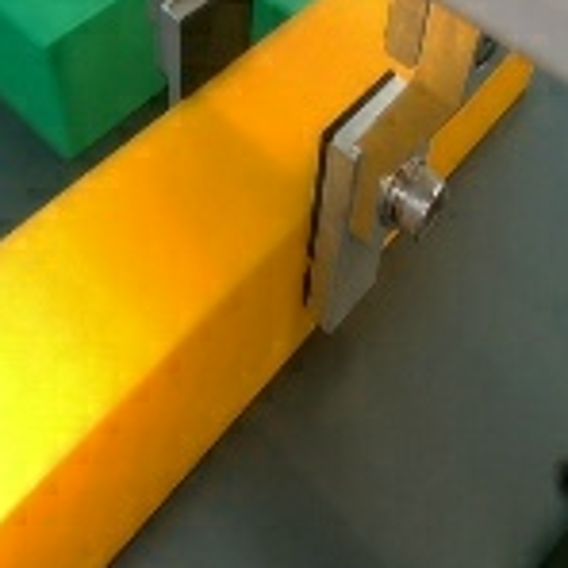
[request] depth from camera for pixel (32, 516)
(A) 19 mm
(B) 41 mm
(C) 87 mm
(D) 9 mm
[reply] C
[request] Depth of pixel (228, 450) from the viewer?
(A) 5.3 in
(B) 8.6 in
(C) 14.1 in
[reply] A
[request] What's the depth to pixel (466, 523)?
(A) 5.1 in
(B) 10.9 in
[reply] A
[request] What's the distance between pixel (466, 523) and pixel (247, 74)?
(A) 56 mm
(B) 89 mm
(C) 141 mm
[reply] B
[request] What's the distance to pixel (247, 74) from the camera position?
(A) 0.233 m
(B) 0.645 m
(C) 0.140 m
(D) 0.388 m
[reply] C
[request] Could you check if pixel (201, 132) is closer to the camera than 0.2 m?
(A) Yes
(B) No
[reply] A
